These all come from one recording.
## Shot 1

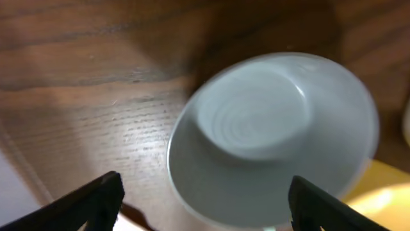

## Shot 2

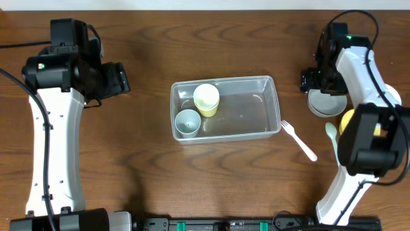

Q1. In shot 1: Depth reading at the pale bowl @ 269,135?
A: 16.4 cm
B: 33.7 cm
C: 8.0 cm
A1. A

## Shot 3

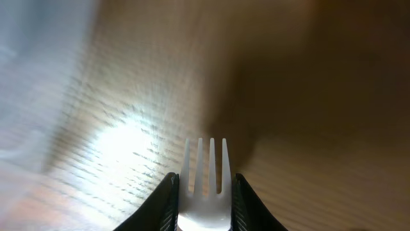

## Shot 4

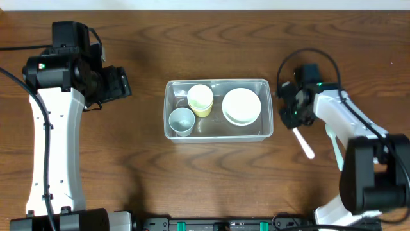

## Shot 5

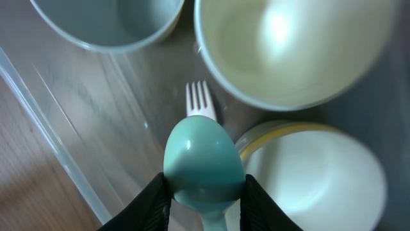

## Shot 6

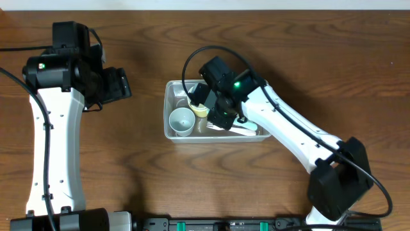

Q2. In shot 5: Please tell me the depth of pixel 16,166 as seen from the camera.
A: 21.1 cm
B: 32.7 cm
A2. A

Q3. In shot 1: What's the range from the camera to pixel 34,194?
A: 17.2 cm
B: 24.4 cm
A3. A

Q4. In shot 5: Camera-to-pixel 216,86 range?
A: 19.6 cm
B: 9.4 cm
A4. A

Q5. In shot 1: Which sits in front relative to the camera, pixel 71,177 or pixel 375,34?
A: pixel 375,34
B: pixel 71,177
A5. A

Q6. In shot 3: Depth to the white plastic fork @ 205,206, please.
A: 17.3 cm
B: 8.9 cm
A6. B

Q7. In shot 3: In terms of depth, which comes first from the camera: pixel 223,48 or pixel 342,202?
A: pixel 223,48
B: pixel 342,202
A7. A

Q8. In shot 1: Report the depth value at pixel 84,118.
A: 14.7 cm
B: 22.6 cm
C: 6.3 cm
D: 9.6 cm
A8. A

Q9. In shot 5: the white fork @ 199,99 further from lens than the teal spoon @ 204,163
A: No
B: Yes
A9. B

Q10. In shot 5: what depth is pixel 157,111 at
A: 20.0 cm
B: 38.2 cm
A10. A

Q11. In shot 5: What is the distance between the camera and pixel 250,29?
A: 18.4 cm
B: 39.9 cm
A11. A

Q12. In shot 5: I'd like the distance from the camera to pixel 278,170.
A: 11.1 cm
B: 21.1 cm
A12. B

